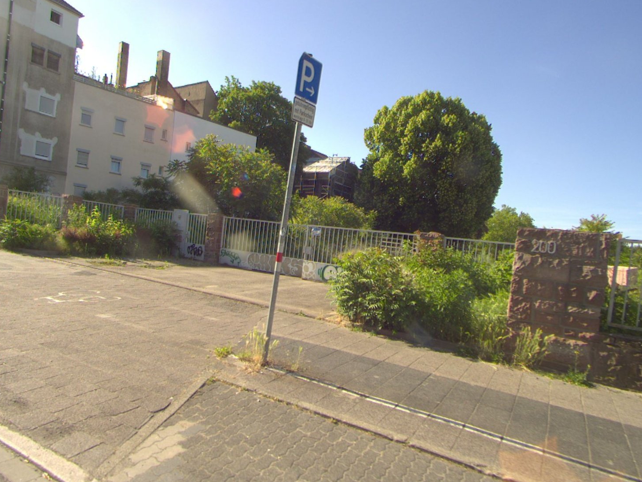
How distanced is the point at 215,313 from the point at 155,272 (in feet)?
15.5

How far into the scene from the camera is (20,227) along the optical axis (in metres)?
12.1

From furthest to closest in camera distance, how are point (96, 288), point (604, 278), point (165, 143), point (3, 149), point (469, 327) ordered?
point (165, 143) > point (3, 149) > point (96, 288) > point (469, 327) > point (604, 278)

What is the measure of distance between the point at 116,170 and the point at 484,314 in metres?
41.9

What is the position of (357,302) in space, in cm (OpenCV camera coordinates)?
(59, 97, 714)

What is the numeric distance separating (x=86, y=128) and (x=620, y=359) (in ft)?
141

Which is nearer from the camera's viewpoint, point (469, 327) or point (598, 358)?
point (598, 358)

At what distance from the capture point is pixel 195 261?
1479cm

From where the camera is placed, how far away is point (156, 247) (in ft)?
50.2

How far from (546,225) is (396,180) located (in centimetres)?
4629

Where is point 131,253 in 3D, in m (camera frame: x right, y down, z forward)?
(-6.36, 0.42, 14.17)

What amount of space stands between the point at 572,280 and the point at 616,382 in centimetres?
126

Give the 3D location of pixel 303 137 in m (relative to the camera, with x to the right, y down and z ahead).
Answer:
(-0.19, -1.04, 4.56)

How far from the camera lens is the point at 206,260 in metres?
14.7

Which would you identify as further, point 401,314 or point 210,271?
point 210,271

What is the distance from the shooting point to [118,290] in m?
8.18

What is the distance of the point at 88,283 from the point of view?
8.59 meters

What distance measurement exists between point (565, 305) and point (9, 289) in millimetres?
8687

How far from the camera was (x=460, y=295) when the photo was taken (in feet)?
21.3

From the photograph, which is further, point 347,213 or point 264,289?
point 347,213

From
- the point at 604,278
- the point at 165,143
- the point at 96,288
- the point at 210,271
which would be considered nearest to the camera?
the point at 604,278

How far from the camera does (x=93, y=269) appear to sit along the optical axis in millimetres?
10135

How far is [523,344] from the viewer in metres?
5.96
